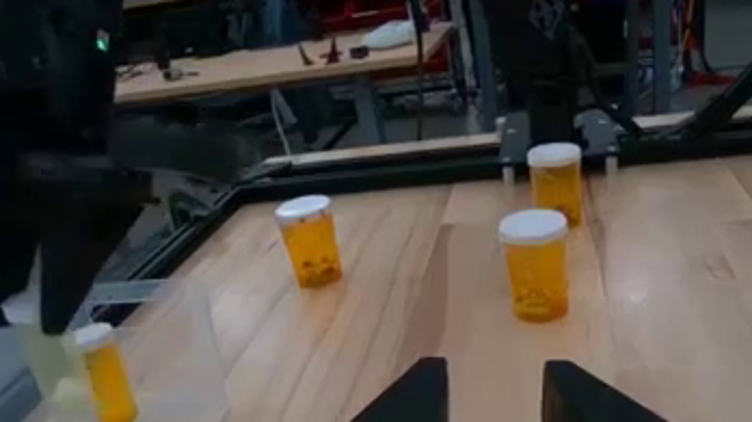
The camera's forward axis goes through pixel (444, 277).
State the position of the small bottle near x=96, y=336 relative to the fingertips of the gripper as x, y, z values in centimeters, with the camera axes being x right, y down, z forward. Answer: (-21.2, 1.5, 29.5)
